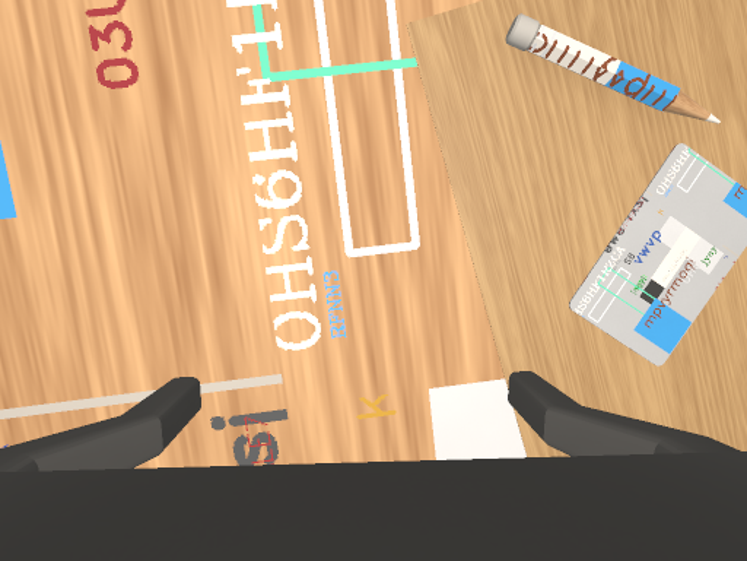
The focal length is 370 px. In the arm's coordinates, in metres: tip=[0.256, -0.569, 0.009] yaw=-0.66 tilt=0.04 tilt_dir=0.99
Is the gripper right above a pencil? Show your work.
Pencil: at (603, 69)
Going straight down, the gripper lands at: (357, 348)
Gap right in the image ≈ 0.099 m
Gap up in the image ≈ 0.115 m
Image right, in the arm's axes = (cos(yaw), sin(yaw)) = (cos(-0.66), sin(-0.66)) = (0.790, -0.613)
Image up, in the arm's axes = (-sin(yaw), cos(yaw)) = (0.613, 0.790)
Move = gap right × image right + gap up × image up = 0.099 × (0.790, -0.613) + 0.115 × (0.613, 0.790) = (0.149, 0.030) m
New position = tip + move = (0.256, -0.569) + (0.149, 0.030) = (0.405, -0.539) m
Length of the move = √(0.149² + 0.030²) = 0.152 m
Lined up (within 0.02 m)? 0.152 ≥ 0.02, so no
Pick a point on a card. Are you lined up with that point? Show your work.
Card: at (667, 256)
Going straight down, the gripper lands at: (357, 348)
Gap right in the image ≈ 0.138 m
Gap up in the image ≈ 0.040 m
Image right, in the arm's axes = (cos(yaw), sin(yaw)) = (cos(-0.66), sin(-0.66)) = (0.790, -0.613)
Image up, in the arm's axes = (-sin(yaw), cos(yaw)) = (0.613, 0.790)
Move = gap right × image right + gap up × image up = 0.138 × (0.790, -0.613) + 0.040 × (0.613, 0.790) = (0.134, -0.053) m
New position = tip + move = (0.256, -0.569) + (0.134, -0.053) = (0.390, -0.622) m
Length of the move = √(0.134² + (-0.053)²) = 0.144 m
Lined up (within 0.02 m)? 0.144 ≥ 0.02, so no
